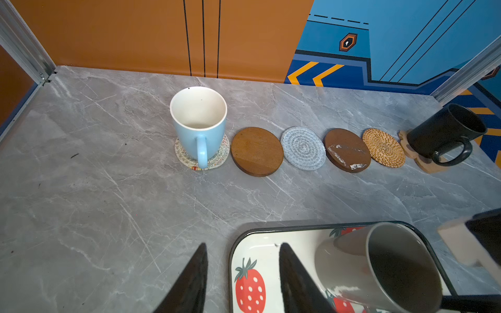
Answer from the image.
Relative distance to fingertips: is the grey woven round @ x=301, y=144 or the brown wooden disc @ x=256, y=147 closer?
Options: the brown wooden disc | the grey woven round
the brown wooden disc
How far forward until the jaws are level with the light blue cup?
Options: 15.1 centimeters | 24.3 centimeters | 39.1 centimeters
24.3 centimeters
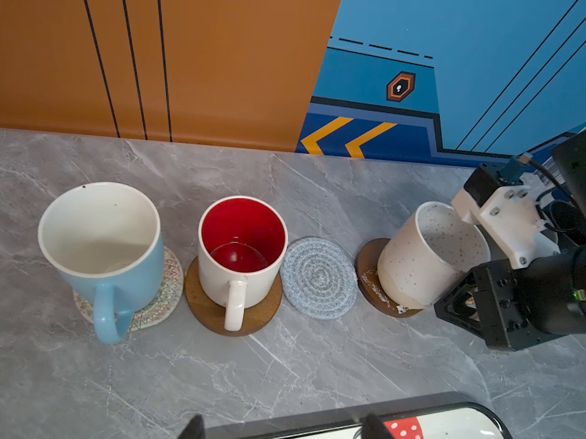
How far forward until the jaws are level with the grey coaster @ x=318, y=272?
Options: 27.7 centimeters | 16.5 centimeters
27.7 centimeters
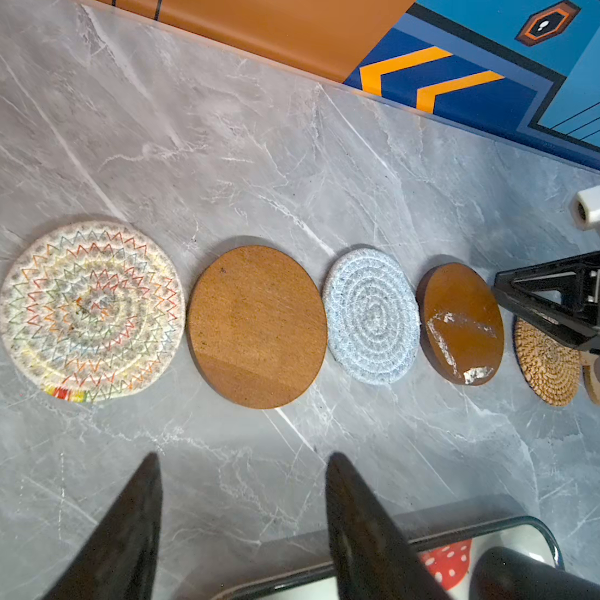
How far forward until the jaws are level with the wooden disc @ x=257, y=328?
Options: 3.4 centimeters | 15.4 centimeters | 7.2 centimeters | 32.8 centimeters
15.4 centimeters
